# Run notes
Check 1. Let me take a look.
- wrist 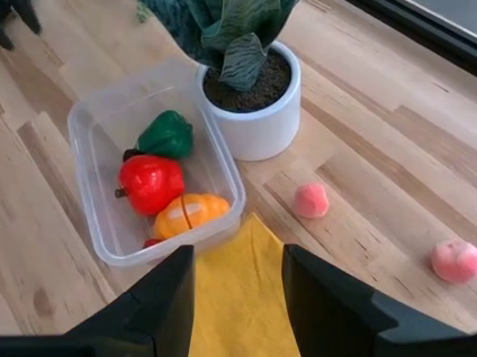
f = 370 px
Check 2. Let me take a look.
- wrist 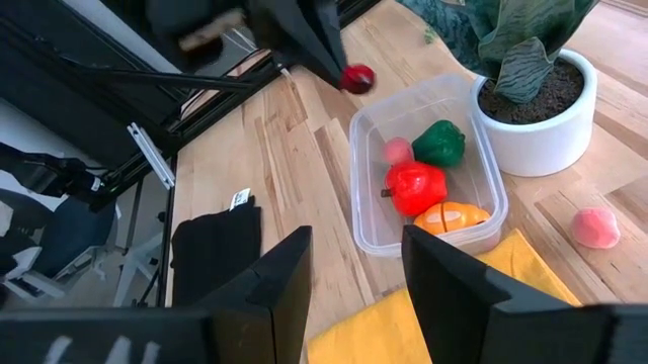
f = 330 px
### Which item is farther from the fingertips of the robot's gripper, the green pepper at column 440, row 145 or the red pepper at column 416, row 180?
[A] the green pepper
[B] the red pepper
[A] the green pepper

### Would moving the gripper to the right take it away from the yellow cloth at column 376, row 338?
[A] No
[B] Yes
[A] No

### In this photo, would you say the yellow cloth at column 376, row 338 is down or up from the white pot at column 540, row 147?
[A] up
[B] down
[B] down

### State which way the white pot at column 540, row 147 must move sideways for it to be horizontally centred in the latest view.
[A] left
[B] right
[A] left

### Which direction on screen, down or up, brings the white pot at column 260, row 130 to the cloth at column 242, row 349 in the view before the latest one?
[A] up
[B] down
[B] down

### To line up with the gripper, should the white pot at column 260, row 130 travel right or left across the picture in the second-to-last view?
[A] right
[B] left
[B] left

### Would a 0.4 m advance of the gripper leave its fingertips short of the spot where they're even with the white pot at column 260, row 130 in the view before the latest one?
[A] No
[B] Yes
[A] No

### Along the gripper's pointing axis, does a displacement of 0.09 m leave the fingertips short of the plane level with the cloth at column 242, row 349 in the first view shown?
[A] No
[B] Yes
[B] Yes

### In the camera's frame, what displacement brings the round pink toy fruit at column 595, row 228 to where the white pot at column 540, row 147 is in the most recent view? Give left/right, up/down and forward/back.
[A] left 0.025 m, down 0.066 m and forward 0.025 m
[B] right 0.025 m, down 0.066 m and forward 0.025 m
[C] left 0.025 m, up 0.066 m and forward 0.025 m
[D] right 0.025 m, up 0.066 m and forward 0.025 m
[C] left 0.025 m, up 0.066 m and forward 0.025 m

